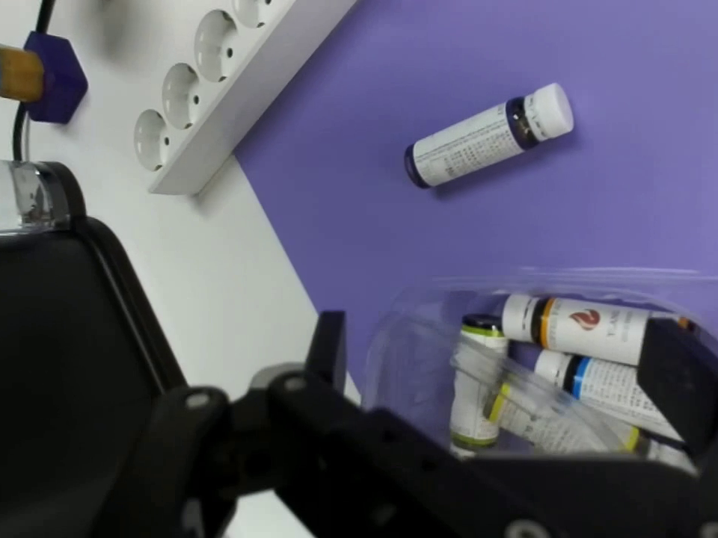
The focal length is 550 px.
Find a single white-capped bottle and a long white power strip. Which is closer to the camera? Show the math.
Single white-capped bottle: at (473, 145), depth ≈ 25.2 cm
Long white power strip: at (256, 101), depth ≈ 34.0 cm
Depths: 25.2 < 34.0
Closer to the camera: single white-capped bottle
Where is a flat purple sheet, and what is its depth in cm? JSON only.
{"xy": [615, 194], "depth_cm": 24.3}
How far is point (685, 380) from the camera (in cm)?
13.6
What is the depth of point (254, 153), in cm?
36.5
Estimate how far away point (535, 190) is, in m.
0.263
